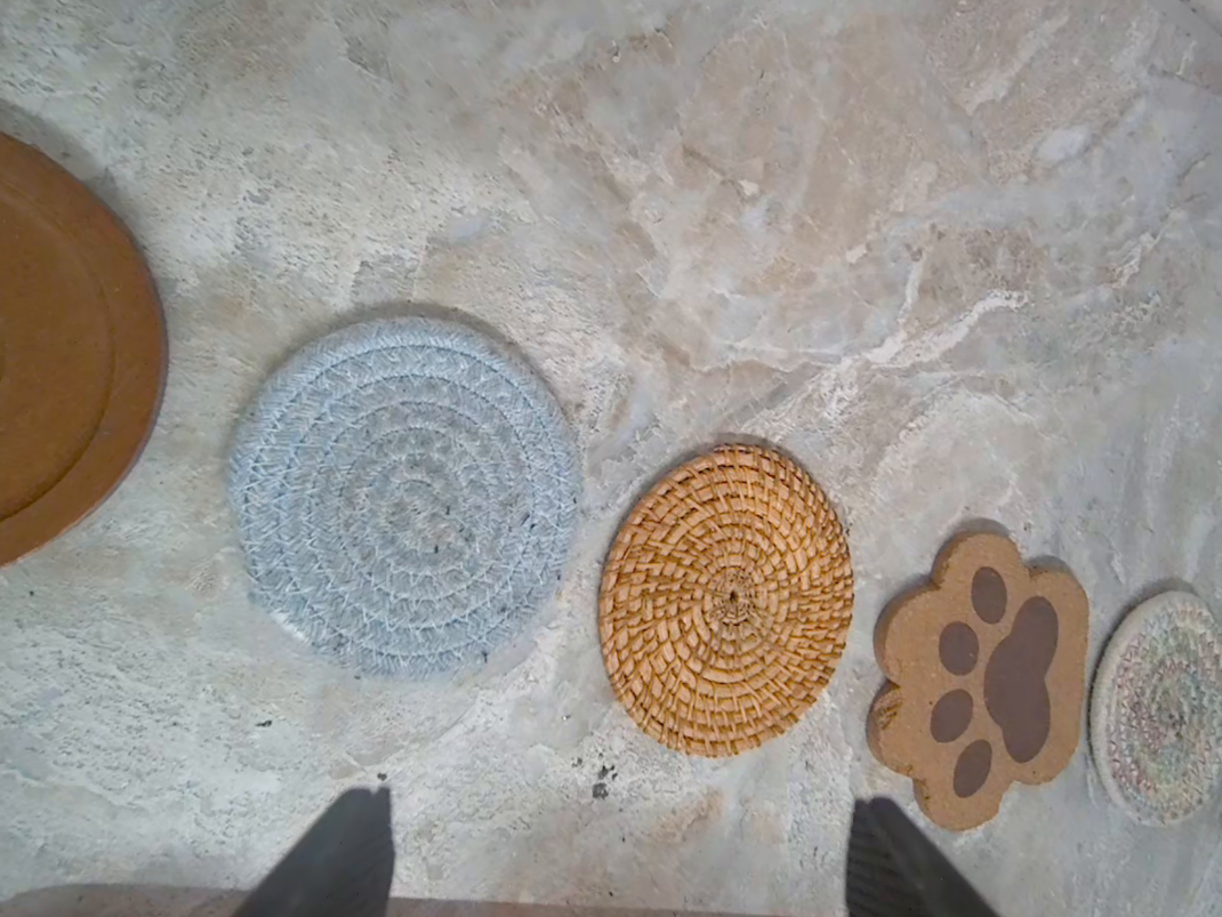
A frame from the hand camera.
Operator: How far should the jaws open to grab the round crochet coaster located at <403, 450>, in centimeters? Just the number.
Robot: 10.0
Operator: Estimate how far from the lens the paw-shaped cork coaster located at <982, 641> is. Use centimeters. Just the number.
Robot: 32.5
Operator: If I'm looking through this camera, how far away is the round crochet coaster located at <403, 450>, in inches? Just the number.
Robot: 9.2
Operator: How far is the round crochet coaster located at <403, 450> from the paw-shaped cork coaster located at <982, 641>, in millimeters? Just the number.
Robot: 251
